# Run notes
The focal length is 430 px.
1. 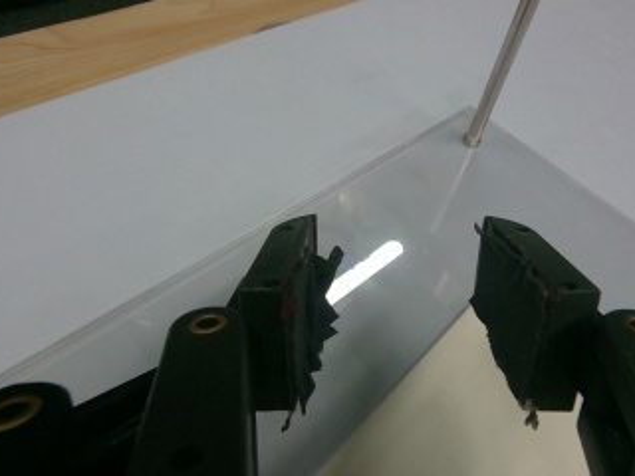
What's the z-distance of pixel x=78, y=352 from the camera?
132 mm

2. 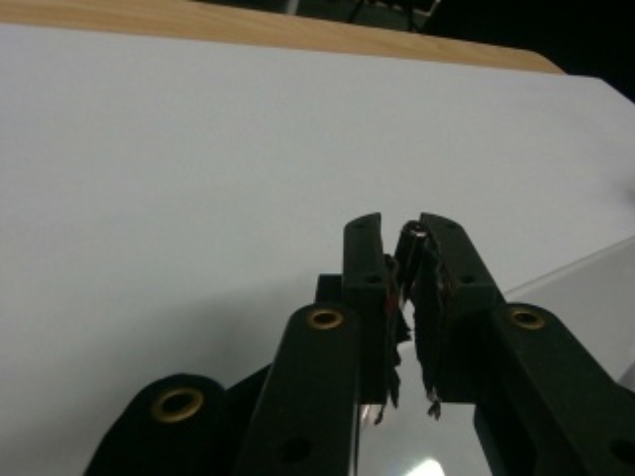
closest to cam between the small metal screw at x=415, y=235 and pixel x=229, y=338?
The small metal screw at x=415, y=235

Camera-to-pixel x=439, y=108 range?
305 mm

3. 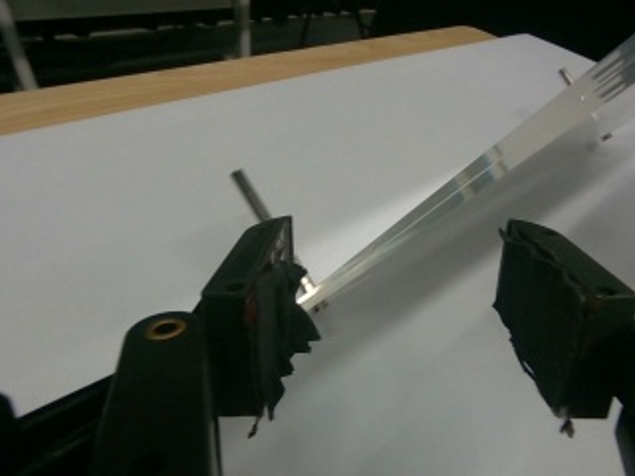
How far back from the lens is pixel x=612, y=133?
367 mm

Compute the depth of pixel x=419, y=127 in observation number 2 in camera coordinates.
274 mm

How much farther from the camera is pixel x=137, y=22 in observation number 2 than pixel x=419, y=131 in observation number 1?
89 mm

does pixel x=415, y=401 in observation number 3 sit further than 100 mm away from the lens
Yes

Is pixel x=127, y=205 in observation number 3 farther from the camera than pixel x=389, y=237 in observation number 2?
Yes

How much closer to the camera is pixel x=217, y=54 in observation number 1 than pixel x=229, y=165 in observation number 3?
49 mm

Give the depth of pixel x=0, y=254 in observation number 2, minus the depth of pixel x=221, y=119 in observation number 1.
-59 mm

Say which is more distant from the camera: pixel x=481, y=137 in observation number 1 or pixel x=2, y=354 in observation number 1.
Pixel x=481, y=137 in observation number 1

